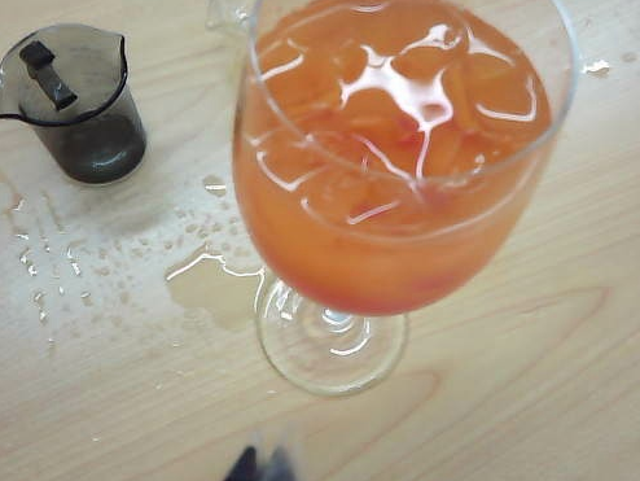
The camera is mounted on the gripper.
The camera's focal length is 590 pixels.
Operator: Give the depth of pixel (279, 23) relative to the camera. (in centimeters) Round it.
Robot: 14 cm
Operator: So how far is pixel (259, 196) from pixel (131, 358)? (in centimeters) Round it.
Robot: 18 cm
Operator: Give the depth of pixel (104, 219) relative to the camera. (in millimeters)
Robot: 311 mm
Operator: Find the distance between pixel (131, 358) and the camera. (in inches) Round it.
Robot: 11 in
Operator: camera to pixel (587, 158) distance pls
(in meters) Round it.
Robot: 0.34 m
